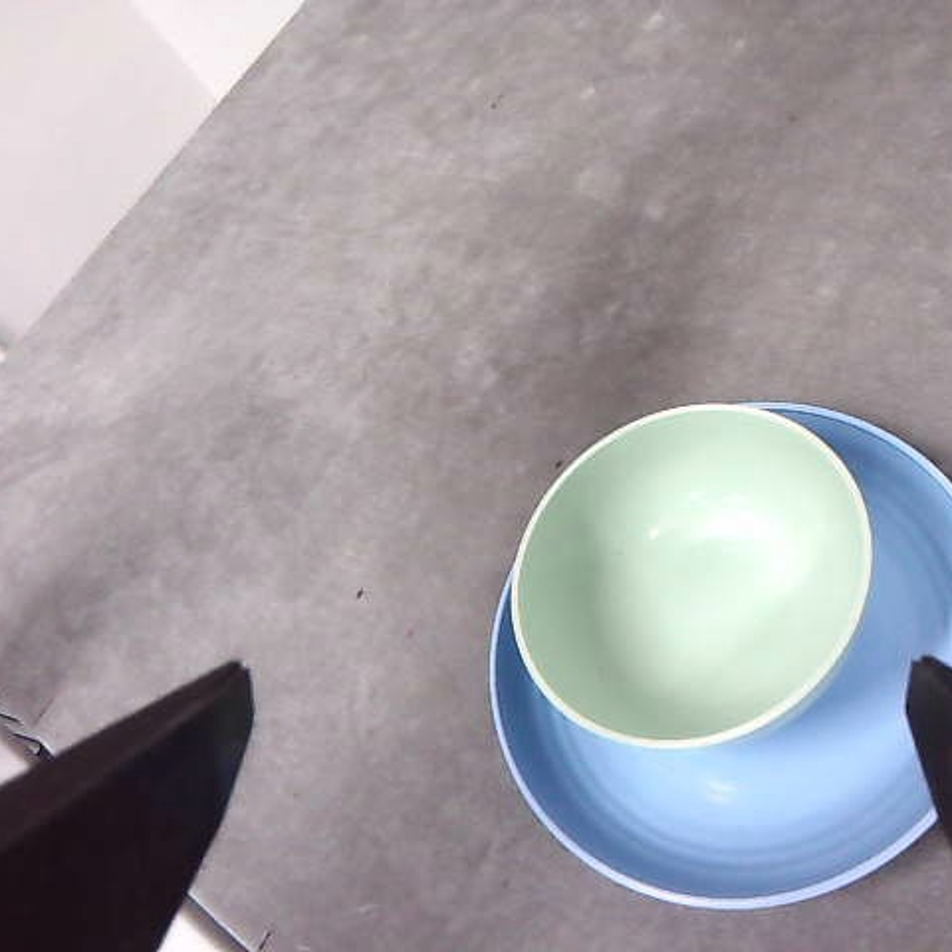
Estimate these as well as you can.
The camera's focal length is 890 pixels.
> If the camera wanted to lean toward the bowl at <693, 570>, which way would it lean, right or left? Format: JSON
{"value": "right"}
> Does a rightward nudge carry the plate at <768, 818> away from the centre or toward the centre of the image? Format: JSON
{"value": "away from the centre"}
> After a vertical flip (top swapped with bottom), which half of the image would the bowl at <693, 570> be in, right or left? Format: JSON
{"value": "right"}
